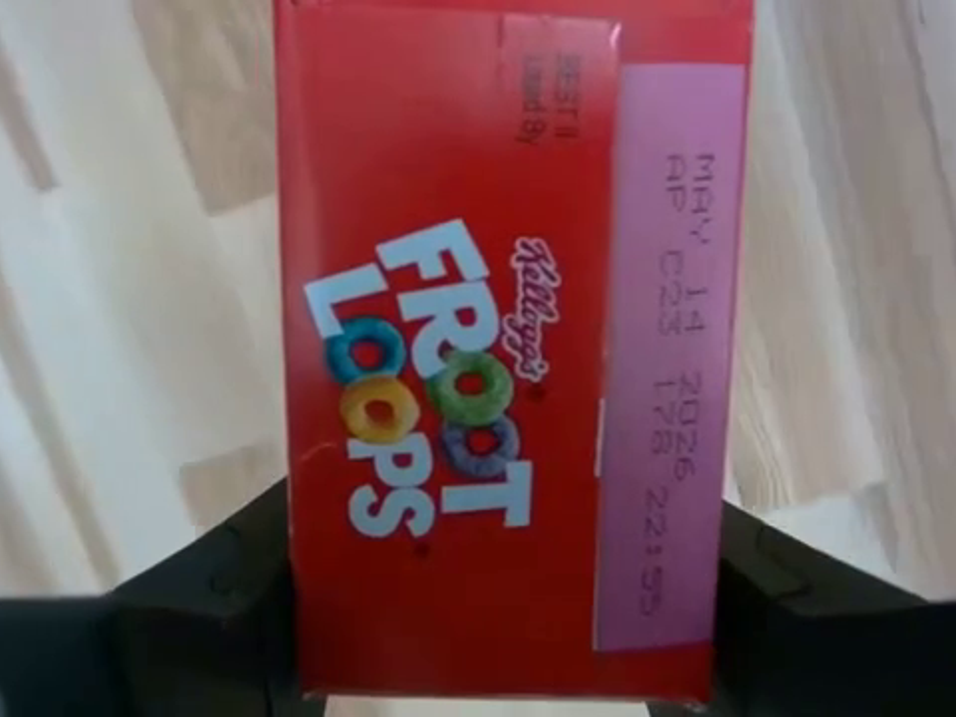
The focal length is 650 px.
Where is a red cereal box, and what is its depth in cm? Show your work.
Position in the image: (475, 596)
Edges: (285, 350), (727, 350)
Size in the image = 727 - 285 = 442 px
Actual size: about 4.3 cm
Distance from the camera = focal length * actual size / size in the image = 650 * 4.3 / 442 = 6.3 cm
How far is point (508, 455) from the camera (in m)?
0.063
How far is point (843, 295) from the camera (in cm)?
19.2
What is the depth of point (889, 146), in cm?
18.5
